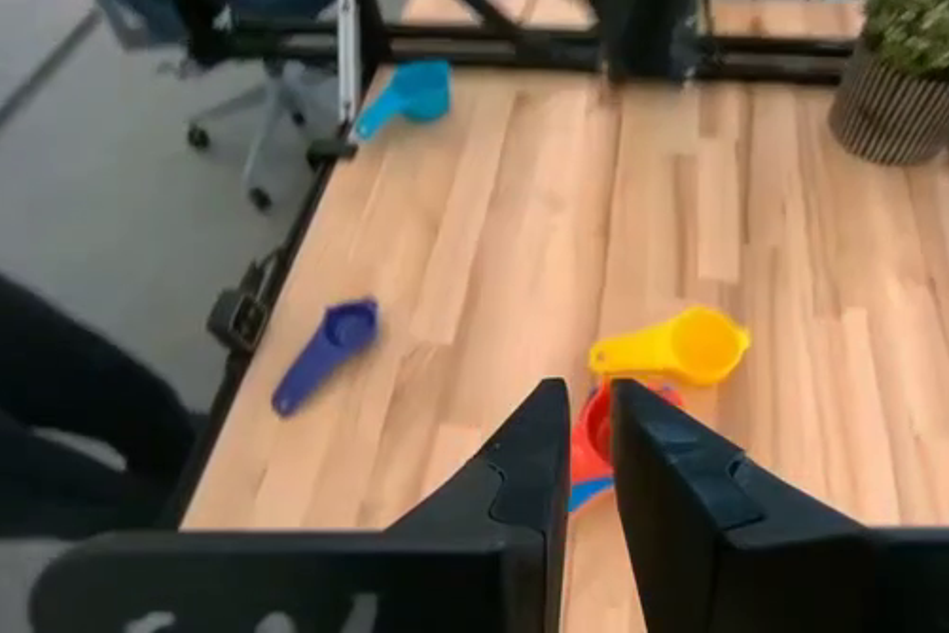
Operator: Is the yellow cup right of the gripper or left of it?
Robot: right
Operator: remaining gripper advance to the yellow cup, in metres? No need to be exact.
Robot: 0.39 m
